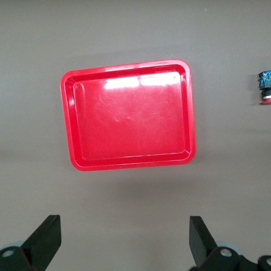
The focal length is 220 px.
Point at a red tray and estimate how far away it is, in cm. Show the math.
Location: (126, 121)
Opposite edges: (65, 124), (193, 110)
Apparent size = √((193 − 65)² + (124 − 110)²) = 129 px
Physical size ≈ 33.4 cm
Distance from the camera = focal length × physical size ÷ apparent size = 220 × 33.4 ÷ 129 = 57.0 cm
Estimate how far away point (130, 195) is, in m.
0.619
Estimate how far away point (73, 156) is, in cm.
58.9
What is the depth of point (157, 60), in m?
0.562
